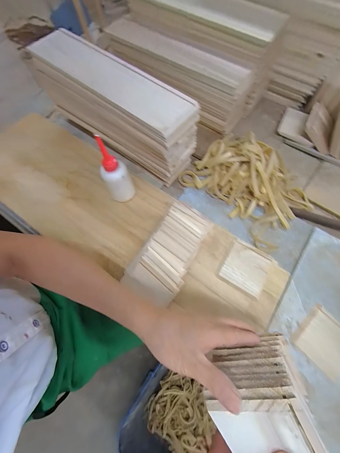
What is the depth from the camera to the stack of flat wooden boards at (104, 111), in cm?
41.7
